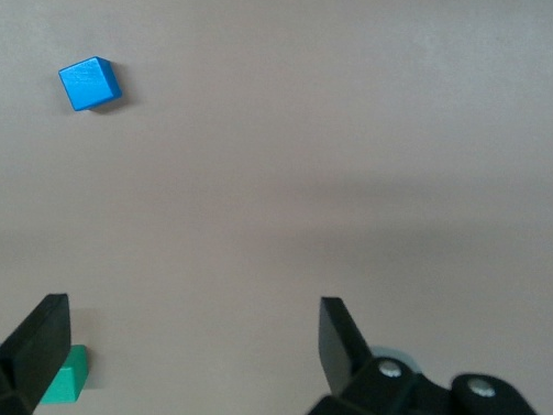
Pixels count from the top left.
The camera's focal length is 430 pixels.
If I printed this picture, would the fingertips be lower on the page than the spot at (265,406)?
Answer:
No
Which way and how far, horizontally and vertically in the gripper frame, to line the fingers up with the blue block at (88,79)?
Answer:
Left 14.2 cm; up 10.4 cm
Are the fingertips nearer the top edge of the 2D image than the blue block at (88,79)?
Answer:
No
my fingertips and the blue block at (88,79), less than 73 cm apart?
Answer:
Yes
